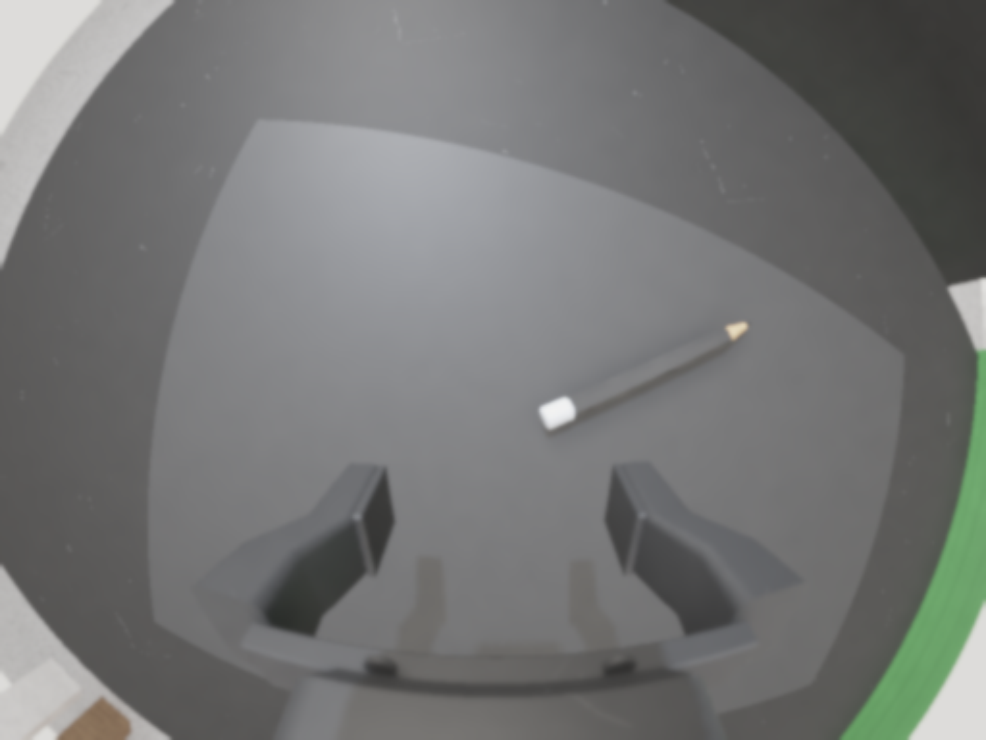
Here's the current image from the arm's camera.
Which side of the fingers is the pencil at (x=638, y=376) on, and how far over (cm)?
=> right: 6.9
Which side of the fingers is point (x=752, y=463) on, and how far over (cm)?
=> right: 15.9
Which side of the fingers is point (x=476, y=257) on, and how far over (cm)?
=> left: 1.1
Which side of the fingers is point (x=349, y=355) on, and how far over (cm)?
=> left: 7.3
